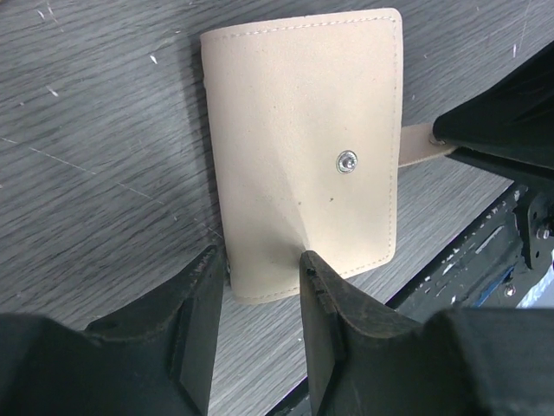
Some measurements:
Please compute the straight-line distance between the closed beige card holder at (305,147) and pixel (56,317). Use m. A rough figure will do. Format: JSON
Answer:
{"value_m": 0.11}
How far does the camera sit from the closed beige card holder at (305,147) in m? A rough figure will do. Format: JSON
Answer:
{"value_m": 0.14}
How far off is pixel (56,317) from whoever took this picture in m? A rough figure will do. Format: JSON
Answer:
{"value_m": 0.13}
